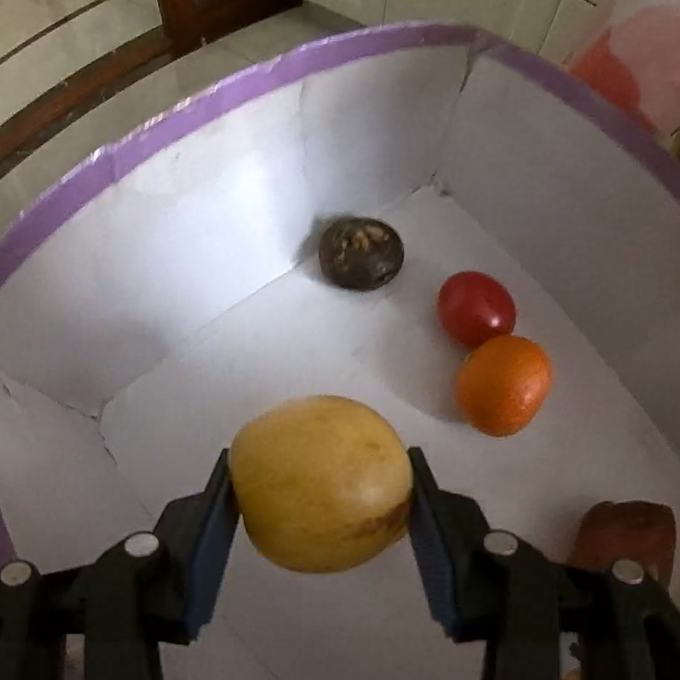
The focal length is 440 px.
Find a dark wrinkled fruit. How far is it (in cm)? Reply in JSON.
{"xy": [360, 251], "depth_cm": 20.3}
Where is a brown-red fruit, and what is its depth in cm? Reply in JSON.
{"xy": [623, 537], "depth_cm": 13.7}
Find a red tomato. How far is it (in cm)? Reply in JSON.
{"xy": [475, 309], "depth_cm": 18.9}
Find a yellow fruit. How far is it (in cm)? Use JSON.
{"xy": [320, 482], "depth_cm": 8.8}
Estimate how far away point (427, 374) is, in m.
0.205
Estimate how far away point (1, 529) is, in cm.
7.9
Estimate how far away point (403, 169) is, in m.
0.217
